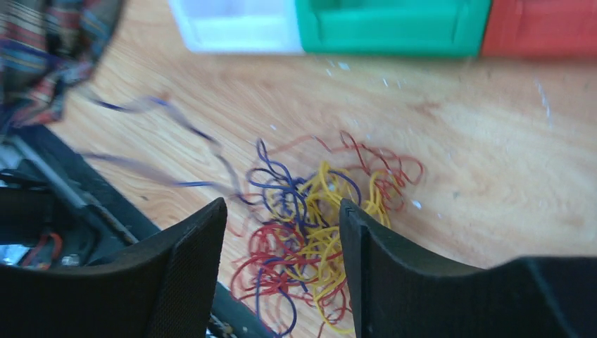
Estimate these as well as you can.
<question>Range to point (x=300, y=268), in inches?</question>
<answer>The depth of point (x=300, y=268) is 9.1 inches.</answer>
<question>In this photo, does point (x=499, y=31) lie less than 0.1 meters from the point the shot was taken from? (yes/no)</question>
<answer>no</answer>
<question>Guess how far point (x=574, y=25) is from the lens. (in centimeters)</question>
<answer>Relative to the camera, point (x=574, y=25) sits at a depth of 15.8 centimeters.</answer>
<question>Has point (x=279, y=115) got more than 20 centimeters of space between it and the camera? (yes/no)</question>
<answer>yes</answer>
